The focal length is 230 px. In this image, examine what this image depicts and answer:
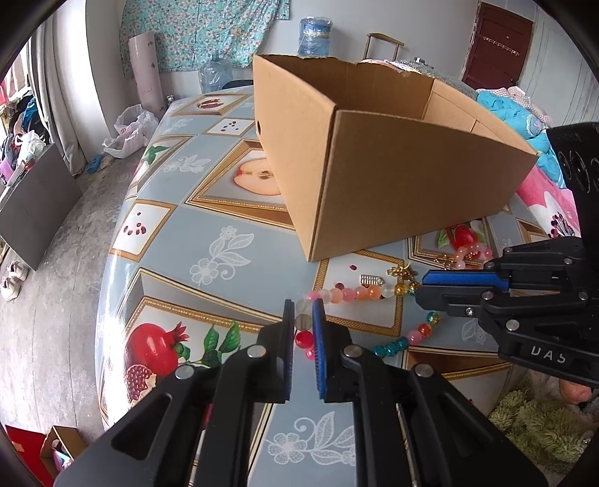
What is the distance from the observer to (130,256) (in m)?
0.158

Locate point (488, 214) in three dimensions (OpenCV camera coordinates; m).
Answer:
(0.241, -0.049, 0.218)

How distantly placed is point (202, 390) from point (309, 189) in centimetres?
11.2

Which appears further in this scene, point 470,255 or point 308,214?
point 470,255

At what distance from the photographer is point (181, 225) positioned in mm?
179

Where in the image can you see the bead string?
[360, 294]

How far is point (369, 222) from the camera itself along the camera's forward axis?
14.9 cm

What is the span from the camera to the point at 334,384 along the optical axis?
0.207 ft

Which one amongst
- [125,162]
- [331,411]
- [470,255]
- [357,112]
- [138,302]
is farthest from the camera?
[125,162]

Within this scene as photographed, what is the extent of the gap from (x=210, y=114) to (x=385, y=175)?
0.347 metres

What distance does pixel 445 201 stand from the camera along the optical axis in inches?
6.24

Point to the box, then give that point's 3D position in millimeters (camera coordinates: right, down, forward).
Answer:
(392, 194), at (57, -36, 131)

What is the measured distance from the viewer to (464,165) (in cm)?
12.6

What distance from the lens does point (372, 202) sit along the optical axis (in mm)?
132

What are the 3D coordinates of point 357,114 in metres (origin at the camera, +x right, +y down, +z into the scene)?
(0.024, -0.057, 0.081)

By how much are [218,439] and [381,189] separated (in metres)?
0.135

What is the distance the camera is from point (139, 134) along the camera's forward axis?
3.289ft

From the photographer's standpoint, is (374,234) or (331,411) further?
(374,234)

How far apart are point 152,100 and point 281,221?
5.942ft
